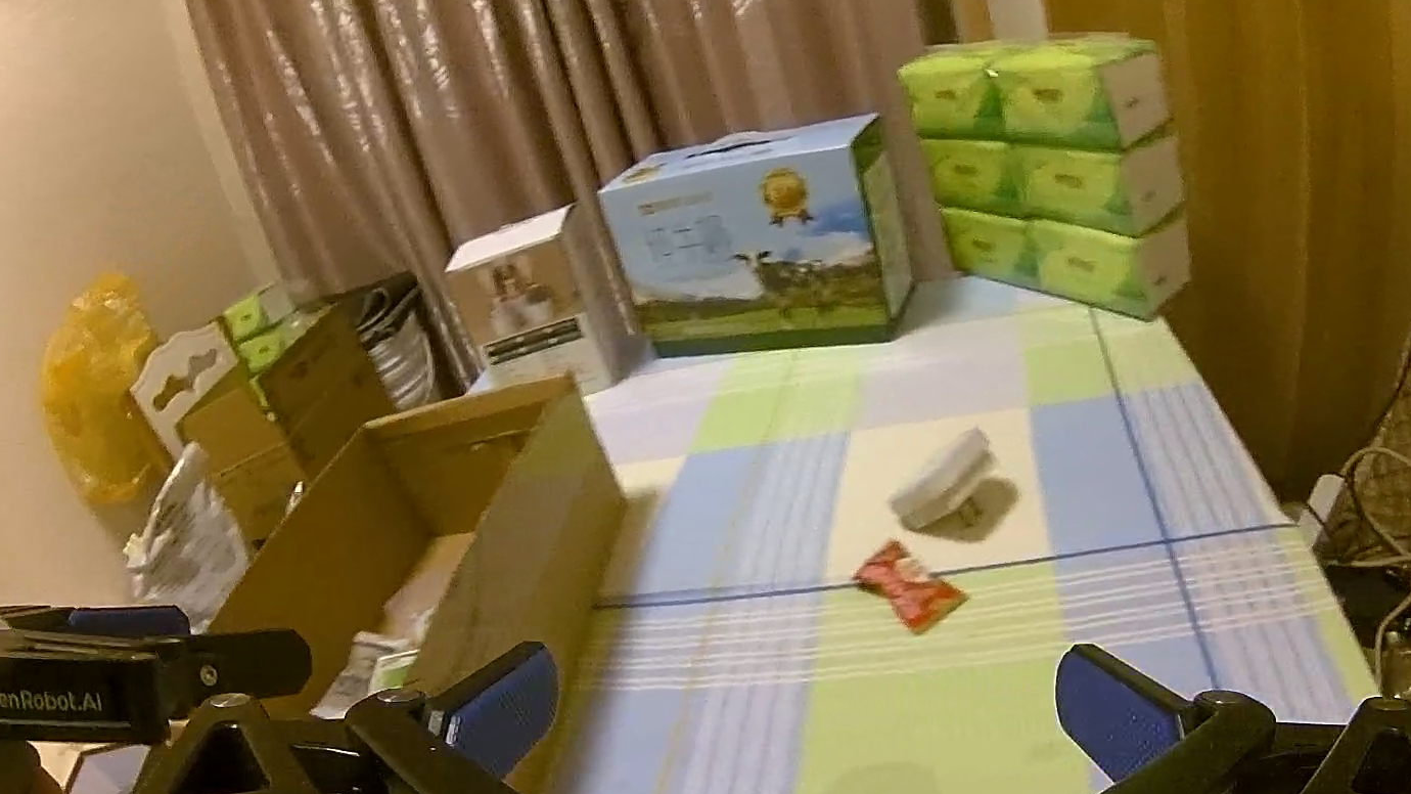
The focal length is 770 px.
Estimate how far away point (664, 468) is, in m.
0.662
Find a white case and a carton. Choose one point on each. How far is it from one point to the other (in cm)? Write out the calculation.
White case: at (944, 491), depth ≈ 47.3 cm
Carton: at (525, 506), depth ≈ 45.4 cm
Gap across the image ≈ 26.1 cm
Depth gap = 47.3 - 45.4 = 1.9 cm
Total distance = sqrt(gap across the image^2 + depth gap^2) = sqrt(26.1^2 + 1.9^2) = 26.2 cm
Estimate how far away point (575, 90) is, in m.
1.449
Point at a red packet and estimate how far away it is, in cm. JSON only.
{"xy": [910, 588], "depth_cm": 46.4}
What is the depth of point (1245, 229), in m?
0.758
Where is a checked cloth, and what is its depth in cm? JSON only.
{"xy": [913, 721], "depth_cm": 39.5}
